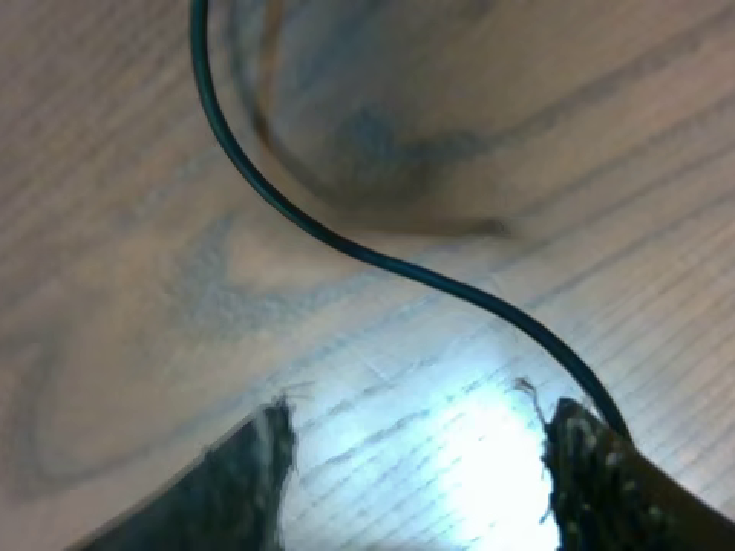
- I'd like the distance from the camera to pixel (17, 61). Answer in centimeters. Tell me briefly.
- Looking through the camera, pixel (17, 61) is about 17 cm away.
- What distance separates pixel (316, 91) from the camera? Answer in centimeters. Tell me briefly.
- The depth of pixel (316, 91) is 16 cm.
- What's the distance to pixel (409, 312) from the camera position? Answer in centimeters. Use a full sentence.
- The distance between the camera and pixel (409, 312) comes out to 17 cm.
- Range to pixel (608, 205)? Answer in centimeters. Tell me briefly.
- Pixel (608, 205) lies at roughly 15 cm from the camera.
